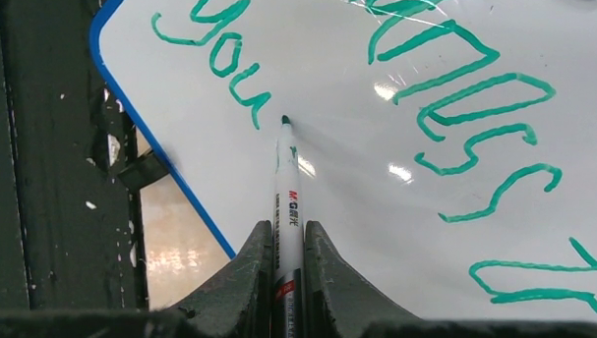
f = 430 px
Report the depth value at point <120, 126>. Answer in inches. The camera is separated from point <120, 126> by 9.8 in.
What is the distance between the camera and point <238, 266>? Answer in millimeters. The distance between the lens and point <238, 266> is 99 mm.
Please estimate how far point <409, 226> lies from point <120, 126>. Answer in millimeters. A straight line from point <409, 226> to point <120, 126> would be 173 mm long.
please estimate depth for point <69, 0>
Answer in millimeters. The z-distance from the camera to point <69, 0> is 235 mm.
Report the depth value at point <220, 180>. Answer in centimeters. Seen from the camera, point <220, 180> lies at a depth of 21.6 cm.
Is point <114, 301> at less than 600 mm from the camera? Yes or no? yes
